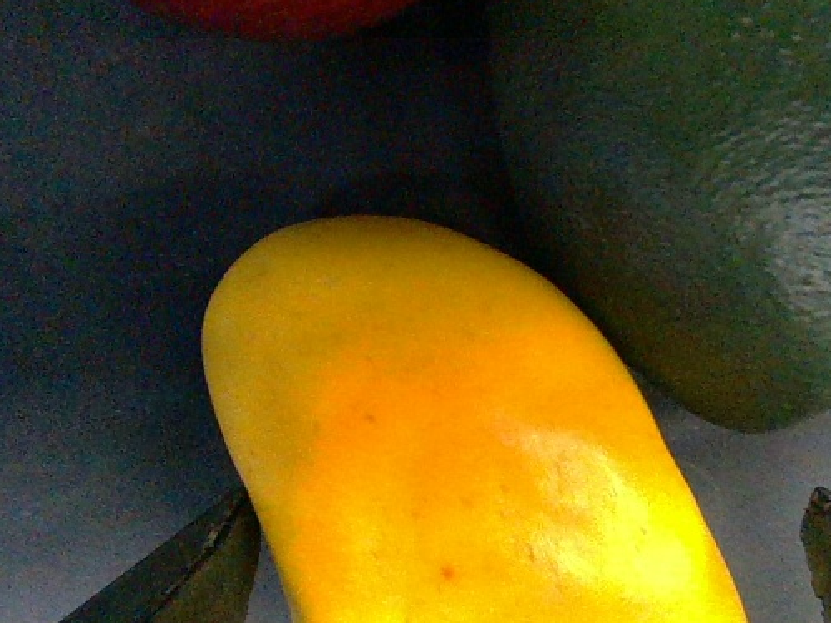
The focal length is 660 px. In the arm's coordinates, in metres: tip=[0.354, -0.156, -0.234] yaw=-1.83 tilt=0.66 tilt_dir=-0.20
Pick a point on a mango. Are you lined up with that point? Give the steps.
Mango: at (479, 567)
Going straight down, the gripper lands at: (514, 505)
Offset right in the picture ≈ -0.005 m
Offset up in the picture ≈ -0.005 m
Picture right, in the arm's axes = (cos(yaw), sin(yaw)) = (cos(-1.83), sin(-1.83)) = (-0.256, -0.967)
Picture up, in the arm's axes = (-sin(yaw), cos(yaw)) = (0.967, -0.256)
Move = offset right × picture right + offset up × picture up = -0.005 × (-0.256, -0.967) + (-0.005) × (0.967, -0.256) = (-0.004, 0.006) m
New position = tip + move = (0.354, -0.156) + (-0.004, 0.006) = (0.350, -0.150) m
Distance to move = √((-0.004)² + 0.006²) = 0.007 m
Lined up (within 0.02 m)? 0.007 < 0.02, so yes
